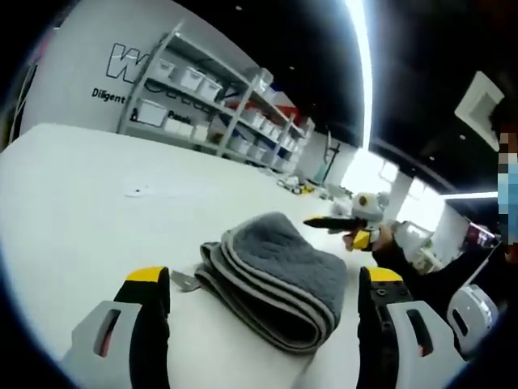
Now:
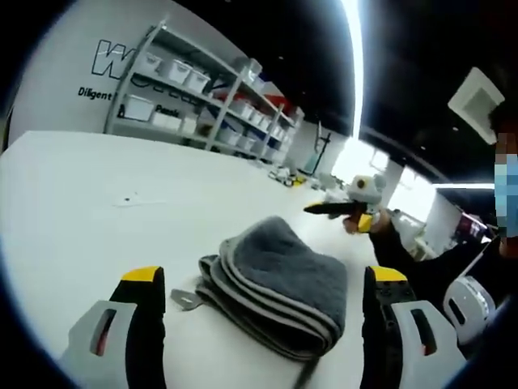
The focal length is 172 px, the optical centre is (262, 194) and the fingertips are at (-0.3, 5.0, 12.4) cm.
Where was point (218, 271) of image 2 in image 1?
[217, 255]
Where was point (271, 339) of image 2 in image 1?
[266, 328]
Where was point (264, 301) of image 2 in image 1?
[260, 284]
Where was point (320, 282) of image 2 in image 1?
[317, 273]
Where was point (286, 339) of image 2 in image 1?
[280, 328]
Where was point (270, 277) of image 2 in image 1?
[268, 264]
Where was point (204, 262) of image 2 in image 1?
[205, 247]
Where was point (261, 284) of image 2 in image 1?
[258, 268]
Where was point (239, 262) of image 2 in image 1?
[238, 248]
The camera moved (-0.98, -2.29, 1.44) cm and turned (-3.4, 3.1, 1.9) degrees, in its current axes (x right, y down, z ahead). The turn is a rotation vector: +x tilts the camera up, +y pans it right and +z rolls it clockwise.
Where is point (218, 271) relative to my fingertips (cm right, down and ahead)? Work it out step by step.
Match in image 1: (217, 255)
Lens distortion: too large to triangulate
Estimated depth ≈ 16.5 cm
Right of the camera ≈ -4.7 cm
Down from the camera ≈ 8.2 cm
Offset = (right, down, depth) - fingertips = (-4.7, 8.2, 16.5) - (-0.3, 5.0, 12.4) = (-4.4, 3.2, 4.1) cm
Would the fingertips close on that exact spot? no
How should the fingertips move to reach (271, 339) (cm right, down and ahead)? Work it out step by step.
Match in image 1: (266, 328)
Lens distortion: too large to triangulate
Estimated depth ≈ 12.9 cm
Right of the camera ≈ 0.9 cm
Down from the camera ≈ 14.8 cm
Offset = (right, down, depth) - fingertips = (0.9, 14.8, 12.9) - (-0.3, 5.0, 12.4) = (1.2, 9.8, 0.5) cm
Would the fingertips close on that exact spot? no
